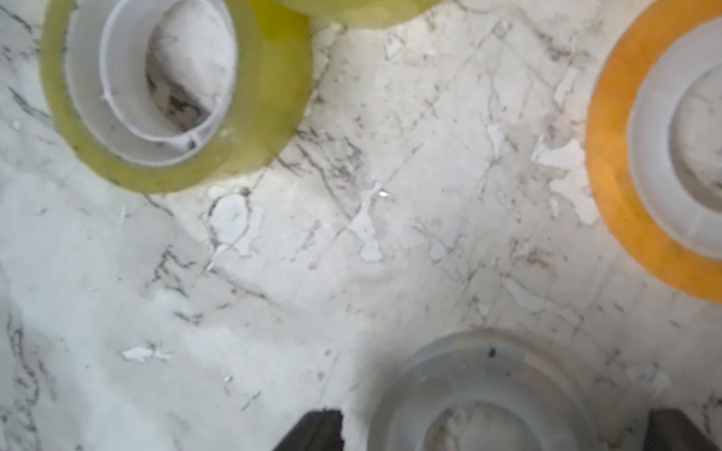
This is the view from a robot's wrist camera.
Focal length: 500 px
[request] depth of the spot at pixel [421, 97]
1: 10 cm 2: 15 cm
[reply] 1
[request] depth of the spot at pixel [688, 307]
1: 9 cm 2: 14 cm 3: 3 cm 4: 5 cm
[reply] 1
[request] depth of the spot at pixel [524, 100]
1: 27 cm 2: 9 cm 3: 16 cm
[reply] 2
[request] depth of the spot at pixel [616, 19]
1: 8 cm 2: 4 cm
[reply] 1
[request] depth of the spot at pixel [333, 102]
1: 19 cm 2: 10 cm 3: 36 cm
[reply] 2
